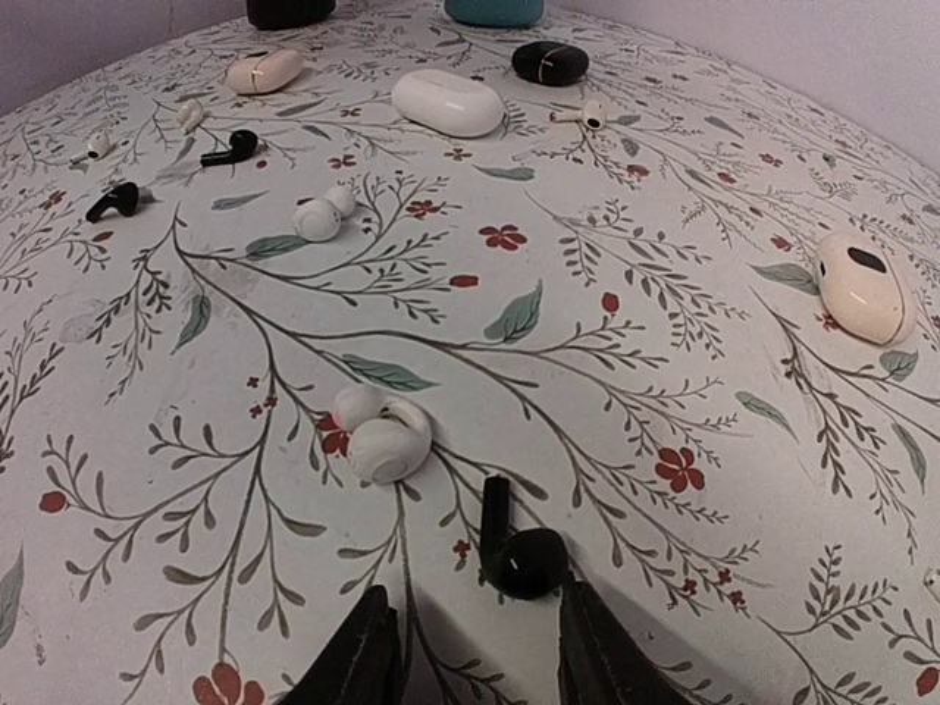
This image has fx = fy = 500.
**Question:** The tiny black earbud at (243, 140) relative to the end effector axis, up/down, as seen from the wrist camera?
A: down: 89 mm
B: up: 89 mm
**Answer:** B: up: 89 mm

**Question:** The charging case at (442, 102) relative to the end effector axis, up/down, as seen from the wrist camera?
A: up: 101 mm
B: down: 101 mm
**Answer:** A: up: 101 mm

**Question:** Forward gap along the approach axis between gripper tips and the tiny black earbud at (243, 140)?
A: 180 mm
B: 1275 mm
C: 345 mm
D: 663 mm
**Answer:** A: 180 mm

**Question:** how far sideways is the tiny black earbud at (243, 140) from the tool tip
A: left: 115 mm
B: right: 115 mm
**Answer:** A: left: 115 mm

**Question:** left or right of the jaws: the charging case at (442, 102)
A: left
B: right
**Answer:** A: left

